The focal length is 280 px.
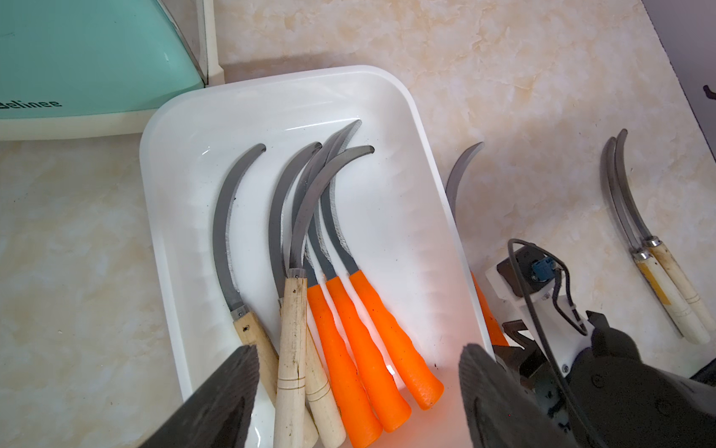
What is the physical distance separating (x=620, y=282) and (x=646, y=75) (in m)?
0.339

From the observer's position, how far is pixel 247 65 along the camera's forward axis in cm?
31.4

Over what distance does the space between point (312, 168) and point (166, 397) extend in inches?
9.56

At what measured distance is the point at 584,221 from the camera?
1.320 ft

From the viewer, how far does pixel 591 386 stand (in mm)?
164

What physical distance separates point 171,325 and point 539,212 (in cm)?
42.8

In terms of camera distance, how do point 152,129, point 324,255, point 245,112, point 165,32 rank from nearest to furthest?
point 165,32
point 152,129
point 245,112
point 324,255

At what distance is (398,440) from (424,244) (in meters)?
0.178

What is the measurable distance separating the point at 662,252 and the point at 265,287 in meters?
0.536

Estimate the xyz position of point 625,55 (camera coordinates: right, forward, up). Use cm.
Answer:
(45.0, 46.2, 26.6)

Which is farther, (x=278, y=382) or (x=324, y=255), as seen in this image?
(x=324, y=255)

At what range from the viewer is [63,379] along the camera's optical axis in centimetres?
25.1

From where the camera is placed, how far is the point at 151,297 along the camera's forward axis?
0.271 meters

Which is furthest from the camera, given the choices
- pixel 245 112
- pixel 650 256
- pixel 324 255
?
pixel 650 256

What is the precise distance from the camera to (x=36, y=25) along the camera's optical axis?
0.155 m

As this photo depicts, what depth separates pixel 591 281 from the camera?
39.4cm

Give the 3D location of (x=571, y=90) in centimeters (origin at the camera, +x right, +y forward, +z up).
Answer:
(32.7, 42.4, 19.2)

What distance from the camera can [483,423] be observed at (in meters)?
0.086

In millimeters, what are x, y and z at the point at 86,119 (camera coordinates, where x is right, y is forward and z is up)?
(-242, 243, 87)

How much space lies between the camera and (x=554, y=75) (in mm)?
420

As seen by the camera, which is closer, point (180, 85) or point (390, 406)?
point (180, 85)

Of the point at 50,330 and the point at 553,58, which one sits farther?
the point at 553,58

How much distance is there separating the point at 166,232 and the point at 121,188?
0.355 ft
